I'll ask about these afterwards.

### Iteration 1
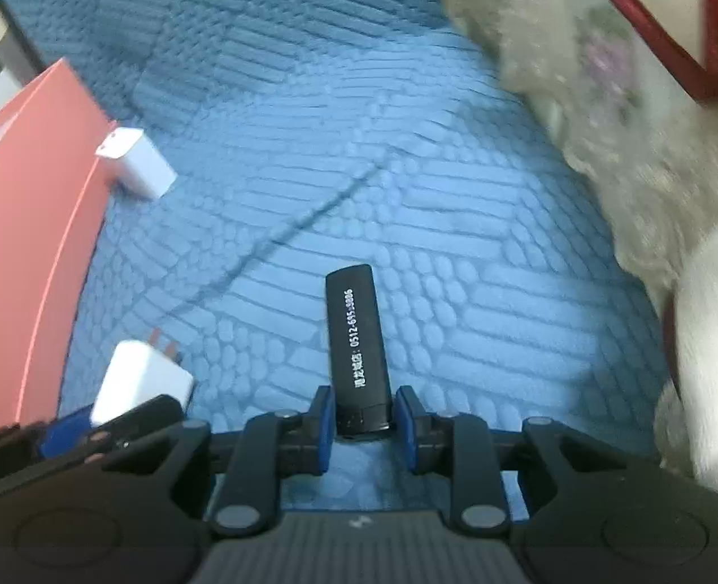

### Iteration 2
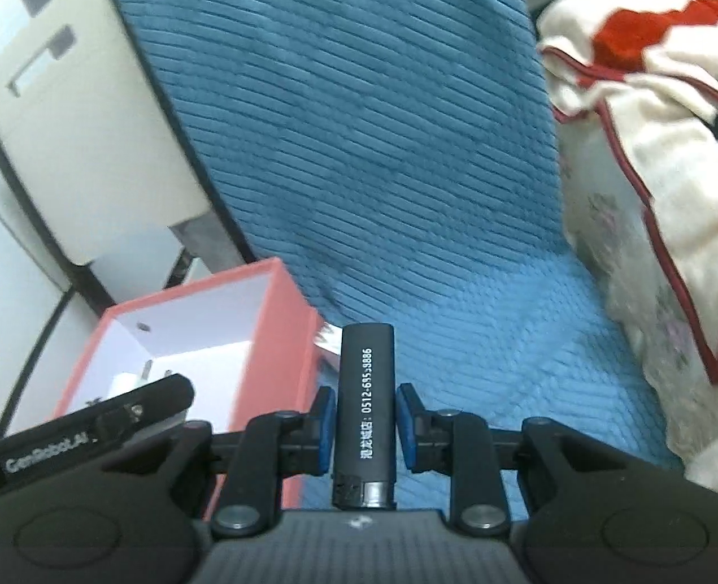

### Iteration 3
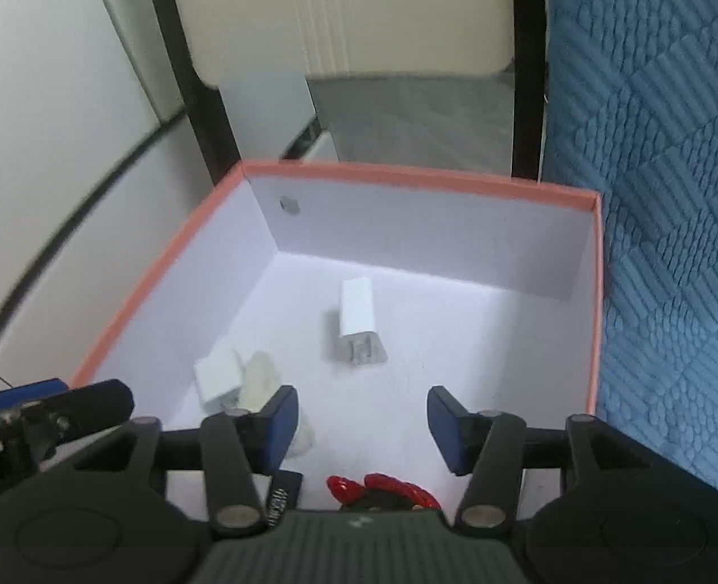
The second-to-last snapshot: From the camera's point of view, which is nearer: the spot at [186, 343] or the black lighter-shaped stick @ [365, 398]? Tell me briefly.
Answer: It looks like the black lighter-shaped stick @ [365, 398] is nearer.
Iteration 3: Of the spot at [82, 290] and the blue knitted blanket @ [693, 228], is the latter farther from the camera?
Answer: no
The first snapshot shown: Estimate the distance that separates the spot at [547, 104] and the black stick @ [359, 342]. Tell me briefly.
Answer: 20.1 cm
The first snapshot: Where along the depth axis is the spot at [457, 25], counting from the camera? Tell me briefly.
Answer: 31.1 cm.
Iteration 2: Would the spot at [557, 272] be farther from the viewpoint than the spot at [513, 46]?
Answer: yes
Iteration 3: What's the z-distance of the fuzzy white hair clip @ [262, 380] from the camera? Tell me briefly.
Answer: 31.1 cm.
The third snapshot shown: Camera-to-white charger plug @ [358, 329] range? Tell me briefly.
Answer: The camera is 31.6 cm from the white charger plug @ [358, 329].
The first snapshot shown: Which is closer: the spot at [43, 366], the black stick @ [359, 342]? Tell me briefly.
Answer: The black stick @ [359, 342].
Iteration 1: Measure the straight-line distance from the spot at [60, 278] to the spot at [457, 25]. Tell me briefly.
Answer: Just about 38.2 cm.
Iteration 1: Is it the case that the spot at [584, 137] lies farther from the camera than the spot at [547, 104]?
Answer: no
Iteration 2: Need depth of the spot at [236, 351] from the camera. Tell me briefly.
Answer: Somewhere near 55.5 cm.
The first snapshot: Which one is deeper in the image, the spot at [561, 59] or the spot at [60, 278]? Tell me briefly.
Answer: The spot at [60, 278] is deeper.
